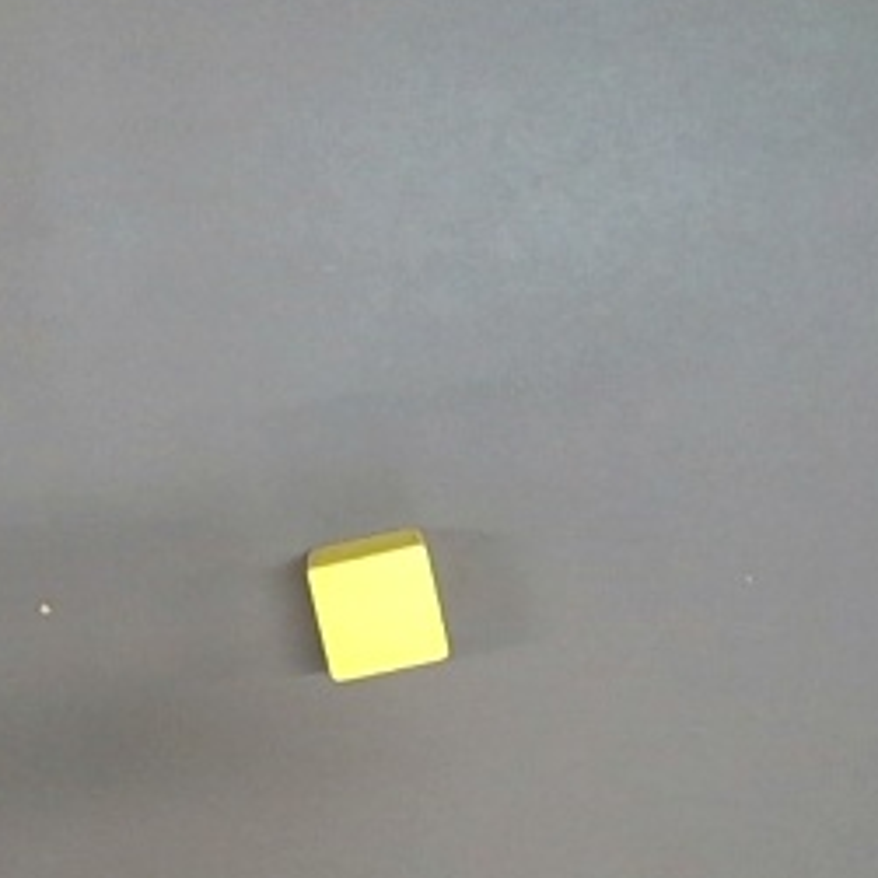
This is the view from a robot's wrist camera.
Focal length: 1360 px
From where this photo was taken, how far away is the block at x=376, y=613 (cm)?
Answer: 55.8
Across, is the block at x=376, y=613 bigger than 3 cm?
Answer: yes
